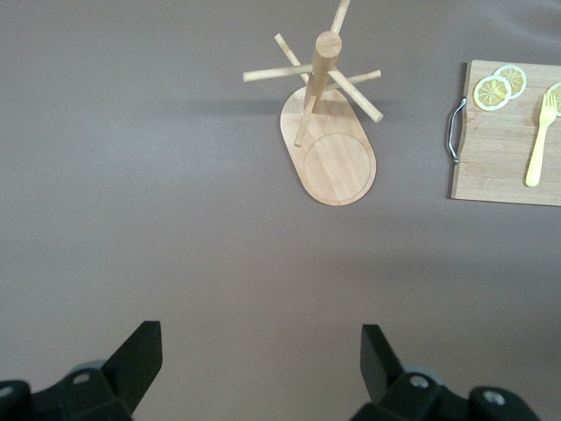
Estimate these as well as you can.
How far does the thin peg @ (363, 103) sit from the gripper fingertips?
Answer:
Approx. 0.262 m.
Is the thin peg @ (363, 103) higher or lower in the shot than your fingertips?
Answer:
Higher.
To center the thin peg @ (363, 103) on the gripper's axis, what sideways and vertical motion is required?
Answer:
Right 0.090 m, up 0.157 m.
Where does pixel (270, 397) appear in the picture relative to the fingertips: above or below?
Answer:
Below.
